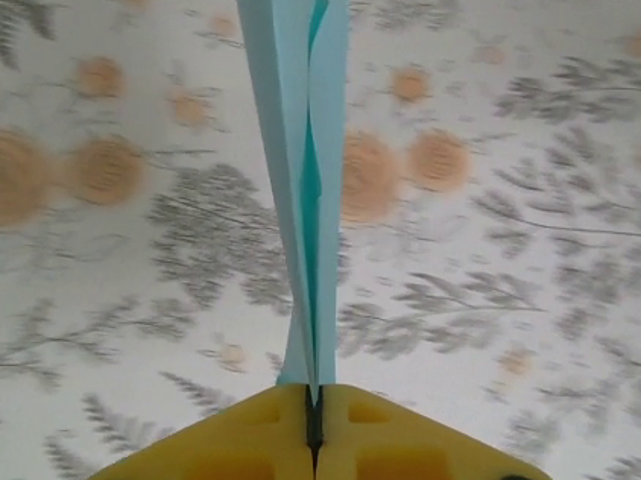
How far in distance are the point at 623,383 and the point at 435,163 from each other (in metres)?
0.138

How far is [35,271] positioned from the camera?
22.6 centimetres

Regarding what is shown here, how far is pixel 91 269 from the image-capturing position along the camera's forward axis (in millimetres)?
231

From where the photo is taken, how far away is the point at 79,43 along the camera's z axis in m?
0.238

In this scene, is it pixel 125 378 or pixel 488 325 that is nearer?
pixel 125 378

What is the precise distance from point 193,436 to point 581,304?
25.4 cm

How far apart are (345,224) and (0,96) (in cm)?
15.1

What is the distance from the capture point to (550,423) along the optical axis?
0.277m

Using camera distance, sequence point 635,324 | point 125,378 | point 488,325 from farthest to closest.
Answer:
1. point 635,324
2. point 488,325
3. point 125,378

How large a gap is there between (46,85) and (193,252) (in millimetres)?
91

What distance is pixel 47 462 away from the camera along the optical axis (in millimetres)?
221

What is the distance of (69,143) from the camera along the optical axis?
233mm

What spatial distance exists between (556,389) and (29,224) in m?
0.240

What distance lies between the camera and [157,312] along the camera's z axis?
0.236 metres

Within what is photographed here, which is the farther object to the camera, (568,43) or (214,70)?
(568,43)

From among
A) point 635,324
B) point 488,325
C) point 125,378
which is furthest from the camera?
point 635,324

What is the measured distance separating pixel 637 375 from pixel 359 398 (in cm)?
25.6

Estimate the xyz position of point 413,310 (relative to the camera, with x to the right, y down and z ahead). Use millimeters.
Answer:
(41, 31, 265)

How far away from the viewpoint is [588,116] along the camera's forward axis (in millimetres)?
301

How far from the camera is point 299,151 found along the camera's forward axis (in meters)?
0.097

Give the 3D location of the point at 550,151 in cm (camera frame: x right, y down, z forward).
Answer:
(11.3, -4.4, 29.2)

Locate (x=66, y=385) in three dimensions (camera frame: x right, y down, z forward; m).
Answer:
(-0.097, 0.055, 0.225)

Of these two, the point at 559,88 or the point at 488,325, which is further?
the point at 559,88
